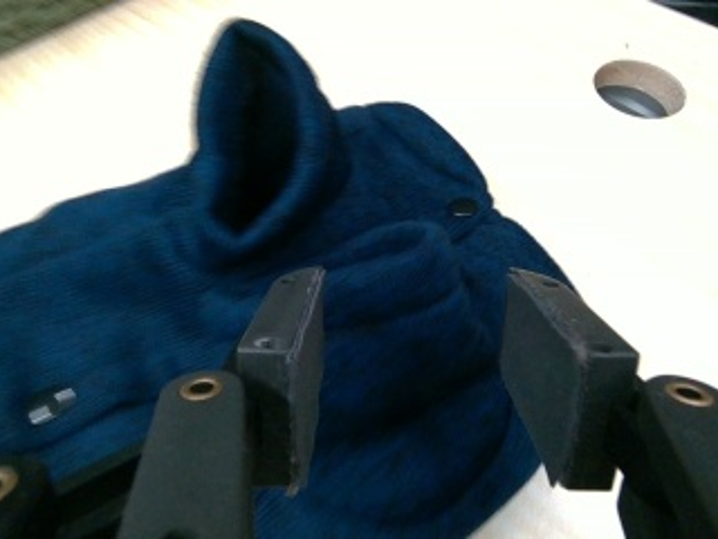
[request] Please tell me the depth of point x=84, y=508 as seen from the camera. Answer in millimeters. Format: JSON
[reply] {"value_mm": 63}
[request] Please tell me the depth of the sweater near x=225, y=279 as seen from the camera. Answer in millimeters. Format: JSON
[reply] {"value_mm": 191}
[request] Please tell me the depth of point x=272, y=149 as seen from the camera. Answer in millimeters. Format: JSON
[reply] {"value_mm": 197}
